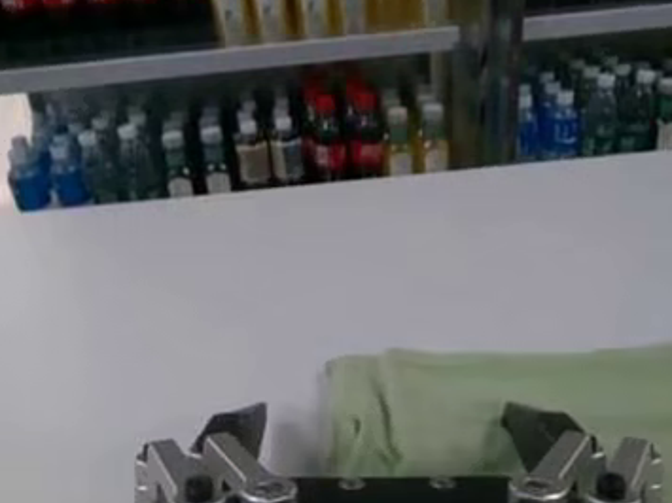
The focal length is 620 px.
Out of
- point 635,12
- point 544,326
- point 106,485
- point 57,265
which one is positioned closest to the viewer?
point 106,485

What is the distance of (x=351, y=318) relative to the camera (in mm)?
294

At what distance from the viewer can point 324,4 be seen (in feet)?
3.614

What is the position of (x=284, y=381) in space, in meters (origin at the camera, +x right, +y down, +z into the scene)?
(-0.021, 0.054, 0.260)

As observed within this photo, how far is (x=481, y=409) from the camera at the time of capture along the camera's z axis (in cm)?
24.2

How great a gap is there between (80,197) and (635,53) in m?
1.235

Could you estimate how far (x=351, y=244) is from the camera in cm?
35.2

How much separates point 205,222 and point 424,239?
0.133 metres

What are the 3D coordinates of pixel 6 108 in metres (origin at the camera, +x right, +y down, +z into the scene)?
(-0.741, -0.321, 1.421)

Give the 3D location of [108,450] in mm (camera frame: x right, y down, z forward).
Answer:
(-85, 75, 234)

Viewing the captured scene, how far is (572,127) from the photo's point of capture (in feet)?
4.032

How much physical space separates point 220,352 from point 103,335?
0.060 metres

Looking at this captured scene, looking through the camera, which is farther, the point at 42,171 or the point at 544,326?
the point at 42,171

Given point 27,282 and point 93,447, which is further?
point 27,282

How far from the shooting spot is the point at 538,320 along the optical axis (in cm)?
28.7

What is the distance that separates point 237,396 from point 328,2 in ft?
3.228

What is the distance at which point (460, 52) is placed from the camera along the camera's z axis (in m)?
1.140

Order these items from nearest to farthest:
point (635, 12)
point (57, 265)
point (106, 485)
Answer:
point (106, 485) < point (57, 265) < point (635, 12)

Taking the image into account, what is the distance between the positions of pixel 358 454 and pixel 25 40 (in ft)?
3.624

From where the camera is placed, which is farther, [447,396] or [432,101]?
[432,101]

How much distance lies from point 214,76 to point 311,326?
116.3 centimetres

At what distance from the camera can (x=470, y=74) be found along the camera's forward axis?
1.144m

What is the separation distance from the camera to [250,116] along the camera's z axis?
1224mm
